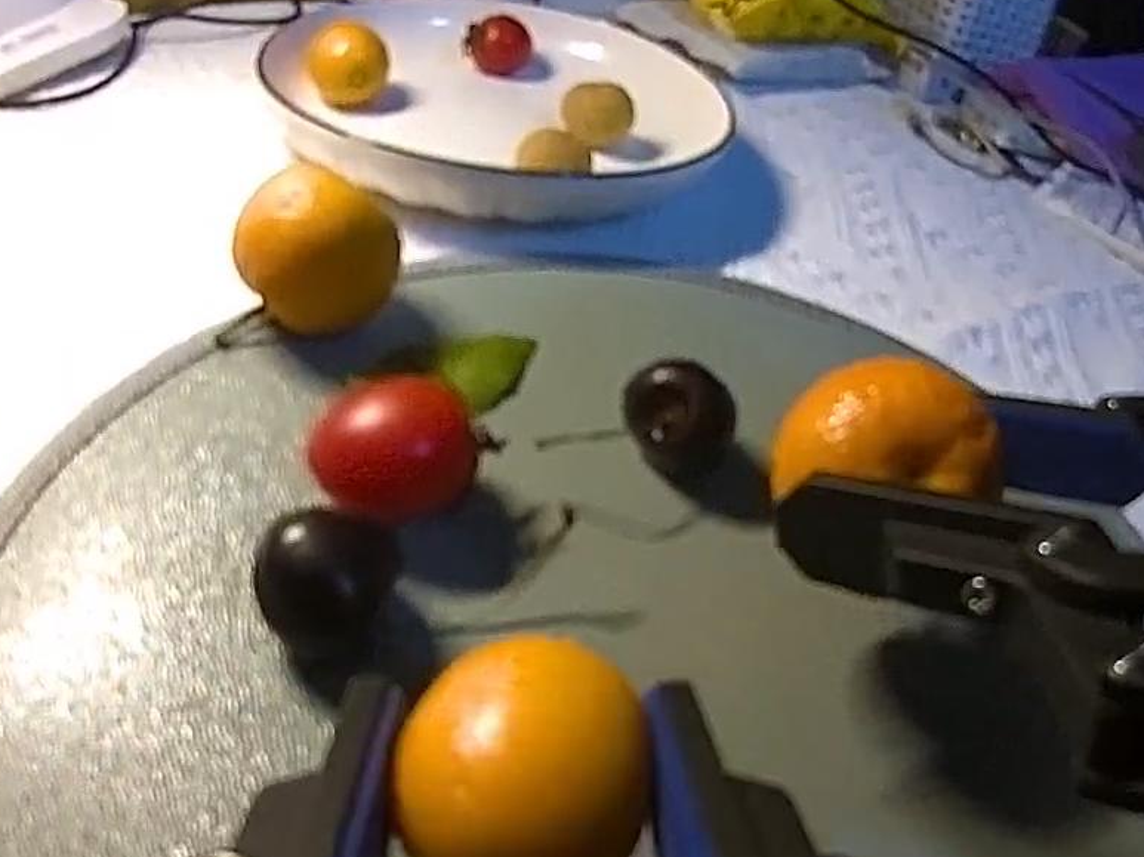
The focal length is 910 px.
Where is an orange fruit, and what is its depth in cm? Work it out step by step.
Pixel: (518, 761)
Edge pixels: (391, 776), (650, 776)
Size in pixels = 650 - 391 = 259 px
Physical size: about 3.1 cm
Distance = focal length * physical size / size in pixels = 910 * 3.1 / 259 = 10.9 cm
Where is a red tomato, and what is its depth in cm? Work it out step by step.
Pixel: (394, 447)
Edge pixels: (311, 470), (473, 427)
Size in pixels = sqrt((473 - 311)^2 + (470 - 427)^2) = 168 px
Physical size: about 3.3 cm
Distance = focal length * physical size / size in pixels = 910 * 3.3 / 168 = 17.9 cm
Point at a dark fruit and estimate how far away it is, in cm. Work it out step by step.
Pixel: (329, 567)
Edge pixels: (290, 644), (351, 512)
Size in pixels = sqrt((351 - 290)^2 + (644 - 512)^2) = 145 px
Physical size: about 2.6 cm
Distance = focal length * physical size / size in pixels = 910 * 2.6 / 145 = 16.3 cm
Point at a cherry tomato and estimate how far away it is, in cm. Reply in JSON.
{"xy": [502, 46], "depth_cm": 35.3}
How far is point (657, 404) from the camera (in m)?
0.204
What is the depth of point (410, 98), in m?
0.335
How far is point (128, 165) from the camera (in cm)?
28.6
